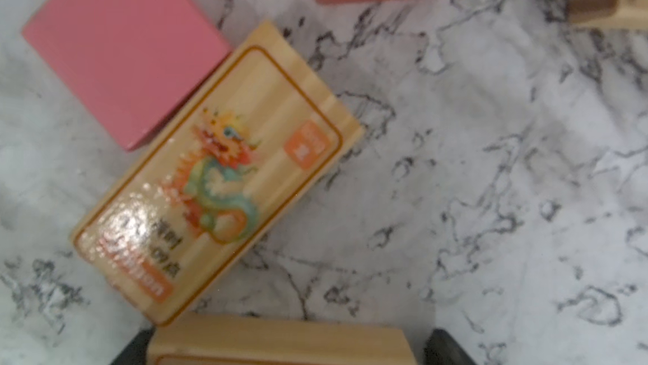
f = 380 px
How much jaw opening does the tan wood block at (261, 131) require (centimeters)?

~3 centimeters

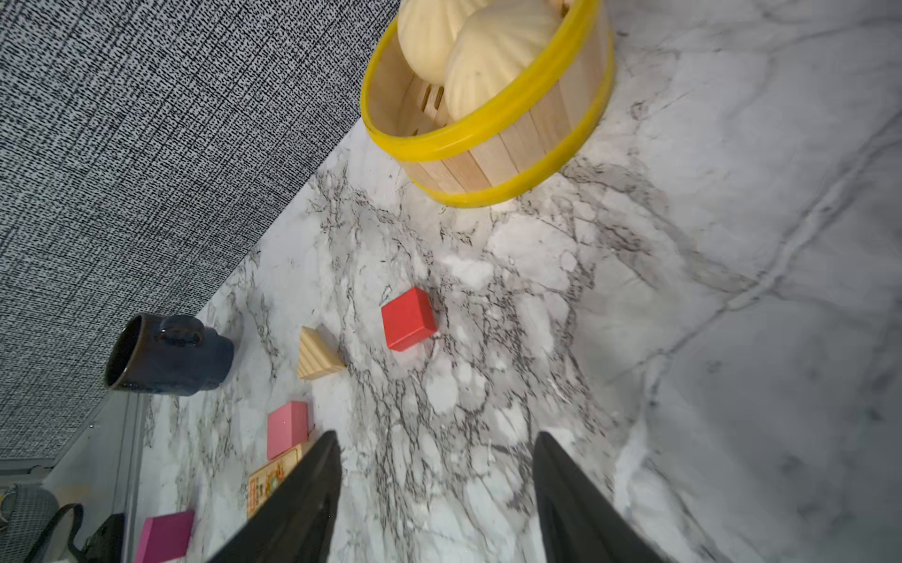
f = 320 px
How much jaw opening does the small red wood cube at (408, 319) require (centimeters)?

~3 centimeters

